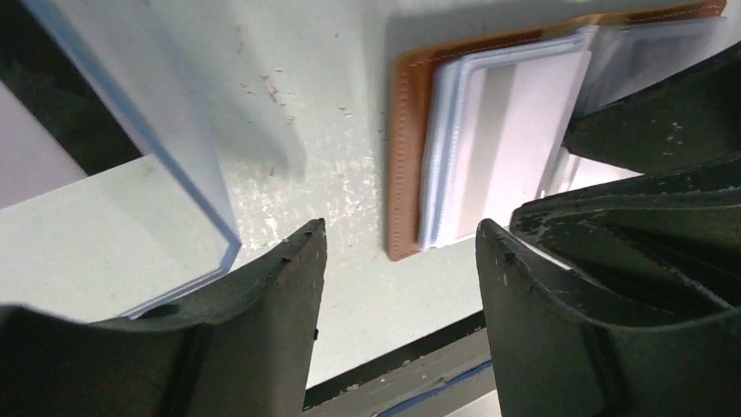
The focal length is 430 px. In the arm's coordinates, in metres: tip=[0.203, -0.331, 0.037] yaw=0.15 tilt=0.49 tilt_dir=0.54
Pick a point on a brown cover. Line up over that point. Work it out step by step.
Brown cover: pixel (417, 64)
Going straight down, the gripper lands at: (366, 183)
Offset right in the image ≈ 0.020 m
Offset up in the image ≈ 0.047 m
Image right, in the arm's axes = (cos(yaw), sin(yaw)) = (cos(0.15), sin(0.15)) = (0.989, 0.149)
Image up, in the arm's axes = (-sin(yaw), cos(yaw)) = (-0.149, 0.989)
Move = offset right · image right + offset up · image up = 0.020 · (0.989, 0.149) + 0.047 · (-0.149, 0.989) = (0.013, 0.049) m
Target = tip + move = (0.203, -0.331) + (0.013, 0.049) = (0.216, -0.282) m
Length of the move = √(0.013² + 0.049²) = 0.051 m
Lined up already (within 0.02 m)? 0.051 ≥ 0.02, so no
